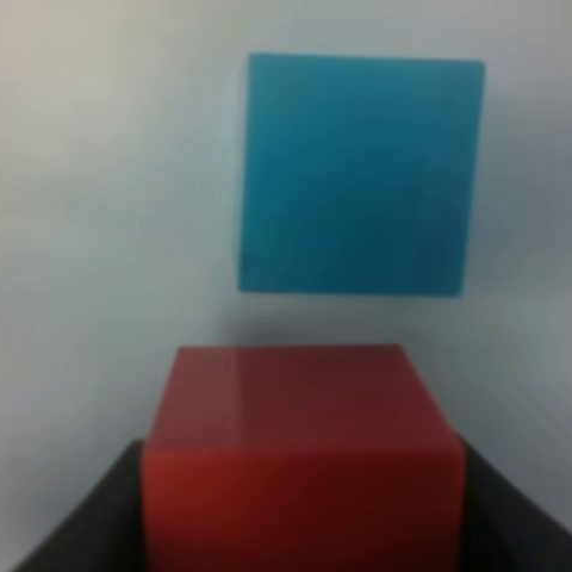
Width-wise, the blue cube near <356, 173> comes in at 0.041m.
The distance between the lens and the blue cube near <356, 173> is 0.126m.
